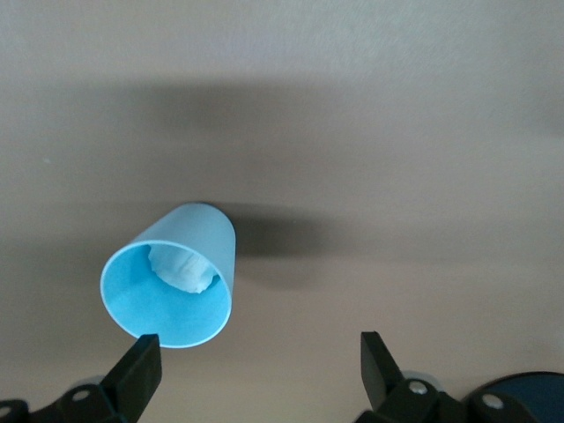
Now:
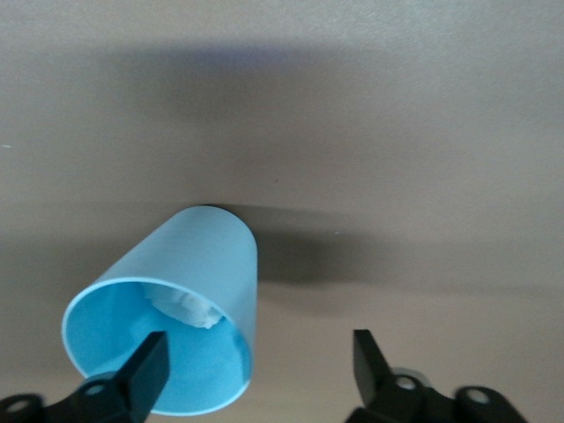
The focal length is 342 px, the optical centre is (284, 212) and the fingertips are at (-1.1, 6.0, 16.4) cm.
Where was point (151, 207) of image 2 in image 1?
[154, 205]
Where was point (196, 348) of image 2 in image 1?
[191, 307]
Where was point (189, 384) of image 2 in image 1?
[186, 328]
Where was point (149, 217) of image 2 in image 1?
[152, 213]
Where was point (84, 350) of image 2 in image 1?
[115, 304]
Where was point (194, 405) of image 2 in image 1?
[191, 339]
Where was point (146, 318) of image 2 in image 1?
[154, 283]
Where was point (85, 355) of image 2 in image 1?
[117, 307]
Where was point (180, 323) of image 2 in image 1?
[178, 290]
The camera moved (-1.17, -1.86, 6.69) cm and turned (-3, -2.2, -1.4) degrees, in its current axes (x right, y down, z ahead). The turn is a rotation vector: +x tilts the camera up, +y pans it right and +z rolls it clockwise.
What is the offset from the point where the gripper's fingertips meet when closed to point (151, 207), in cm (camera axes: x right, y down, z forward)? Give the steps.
In image 1: (154, 205)
Lens distortion: small
Without the rotation = (154, 205) rotated by (3, 2.2, 1.4) degrees = (169, 184)
Shift in y = 184 - 207 = -23 px
Pixels from centre = 184 - 212 = -28 px
Depth = (focal length × move down - pixels from centre × move ahead) / shift = (342 × (-1.86) - (-28) × 6.69) / (-23) = (-636.12 - (-187.32)) / (-23) = -448.8 / (-23) = 19.5 cm
Right of the camera = (x - centre x) × depth / focal length = (151 - 284) × 19.5 / 342 = -7.6 cm
Down from the camera = (y - centre y) × depth / focal length = (207 - 212) × 19.5 / 342 = -0.3 cm
Offset = (right, down, depth) - fingertips = (-7.6, -0.3, 19.5) - (-1.1, 6.0, 16.4) = (-6.5, -6.3, 3.1) cm
Between the fingers? no
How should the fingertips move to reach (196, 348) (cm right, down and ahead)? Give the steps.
In image 1: (191, 307)
Lens distortion: small
Without the rotation = (191, 307) rotated by (3, 2.2, 1.4) degrees = (204, 285)
Shift in y = 285 - 348 = -63 px
Pixels from centre = 285 - 212 = 73 px
Depth = (focal length × move down - pixels from centre × move ahead) / shift = (342 × (-1.86) - 73 × 6.69) / (-63) = (-636.12 - 488.37) / (-63) = -1124.49 / (-63) = 17.8 cm
Right of the camera = (x - centre x) × depth / focal length = (196 - 284) × 17.8 / 342 = -4.6 cm
Down from the camera = (y - centre y) × depth / focal length = (348 - 212) × 17.8 / 342 = 7.1 cm
Offset = (right, down, depth) - fingertips = (-4.6, 7.1, 17.8) - (-1.1, 6.0, 16.4) = (-3.5, 1.1, 1.4) cm
Between the fingers? maybe
